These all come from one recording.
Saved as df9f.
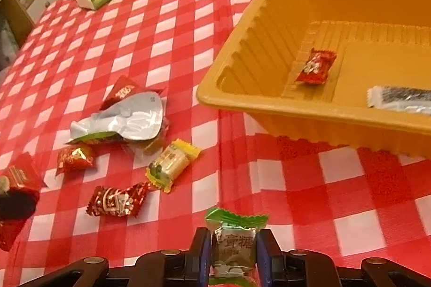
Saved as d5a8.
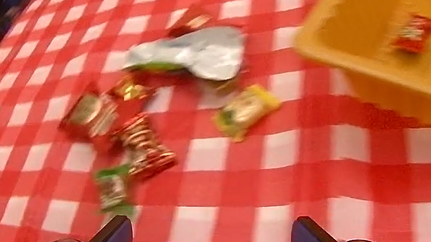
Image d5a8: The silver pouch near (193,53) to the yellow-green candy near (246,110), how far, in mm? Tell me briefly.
Close to 71 mm.
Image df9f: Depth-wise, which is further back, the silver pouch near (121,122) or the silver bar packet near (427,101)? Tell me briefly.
My answer is the silver pouch.
